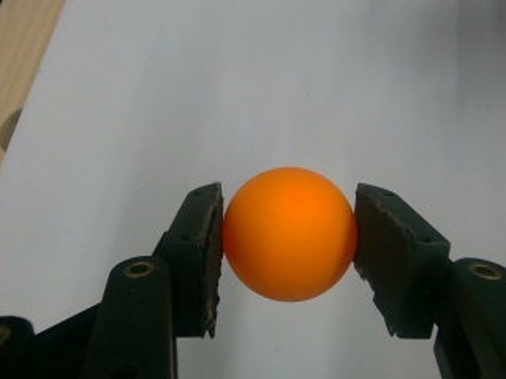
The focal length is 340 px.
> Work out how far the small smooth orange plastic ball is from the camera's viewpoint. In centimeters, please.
8.0 cm
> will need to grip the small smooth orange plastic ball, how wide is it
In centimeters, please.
3.4 cm
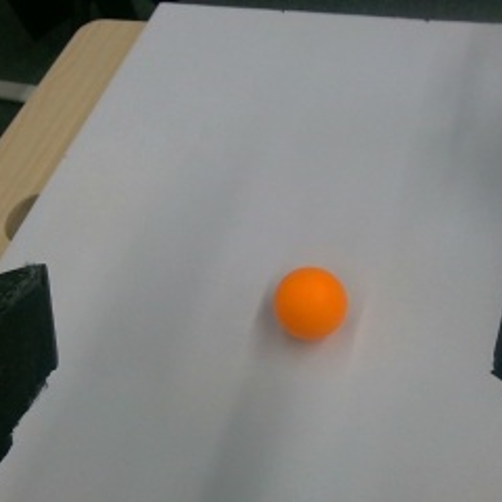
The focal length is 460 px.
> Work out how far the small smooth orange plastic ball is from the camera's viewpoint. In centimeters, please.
23.9 cm
